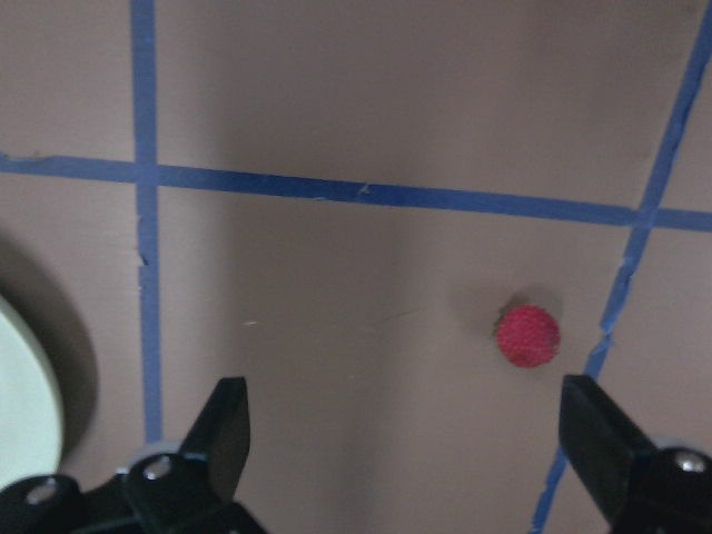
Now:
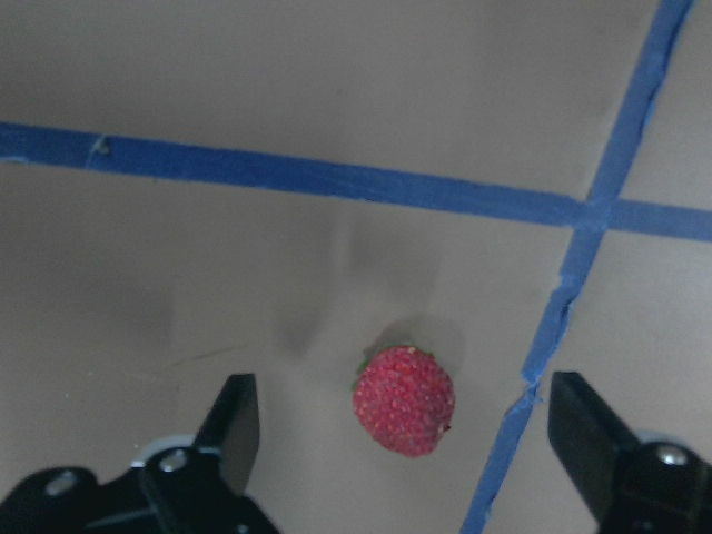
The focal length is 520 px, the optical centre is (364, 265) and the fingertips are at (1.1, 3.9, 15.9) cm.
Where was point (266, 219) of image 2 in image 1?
[449, 228]
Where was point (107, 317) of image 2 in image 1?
[353, 290]
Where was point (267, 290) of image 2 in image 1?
[444, 272]
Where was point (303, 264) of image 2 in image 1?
[467, 254]
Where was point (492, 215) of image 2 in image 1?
[579, 220]
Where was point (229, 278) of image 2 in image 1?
[424, 264]
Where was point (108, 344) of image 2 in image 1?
[350, 307]
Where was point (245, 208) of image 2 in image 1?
[438, 222]
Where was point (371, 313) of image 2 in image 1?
[503, 284]
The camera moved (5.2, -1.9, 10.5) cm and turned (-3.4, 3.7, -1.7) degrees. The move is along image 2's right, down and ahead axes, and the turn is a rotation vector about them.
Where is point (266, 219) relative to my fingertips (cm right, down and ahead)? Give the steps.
Match in image 1: (449, 228)
Lens distortion: small
With the camera's turn undone = (449, 228) rotated by (3.4, -3.7, 1.7) degrees = (417, 199)
Parallax in x = 417 - 266 = 151 px
Pixels from centre = 417 - 364 = 53 px
Depth = (focal length * move right - pixels from centre * move ahead) / parallax = (520 * 5.2 - 53 * 10.5) / 151 = (2704 - 556.5) / 151 = 2147.5 / 151 = 14.2 cm
Right of the camera = (x - centre x) * depth / focal length = (266 - 364) * 14.2 / 520 = -2.7 cm
Down from the camera = (y - centre y) * depth / focal length = (219 - 265) * 14.2 / 520 = -1.3 cm
From the fingertips = (right, down, depth) - fingertips = (-2.7, -1.3, 14.2) - (1.1, 3.9, 15.9) = (-3.8, -5.2, -1.7) cm
Between the fingers? no
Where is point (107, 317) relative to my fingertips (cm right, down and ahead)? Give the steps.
Match in image 1: (353, 290)
Lens distortion: small
With the camera's turn undone = (353, 290) rotated by (3.4, -3.7, 1.7) degrees = (319, 258)
Parallax in x = 319 - 107 = 212 px
Pixels from centre = 319 - 364 = -45 px
Depth = (focal length * move right - pixels from centre * move ahead) / parallax = (520 * 5.2 - (-45) * 10.5) / 212 = (2704 - (-472.5)) / 212 = 3176.5 / 212 = 15.0 cm
Right of the camera = (x - centre x) * depth / focal length = (107 - 364) * 15.0 / 520 = -7.4 cm
Down from the camera = (y - centre y) * depth / focal length = (317 - 265) * 15.0 / 520 = 1.5 cm
From the fingertips = (right, down, depth) - fingertips = (-7.4, 1.5, 15.0) - (1.1, 3.9, 15.9) = (-8.5, -2.4, -0.9) cm
Between the fingers? no
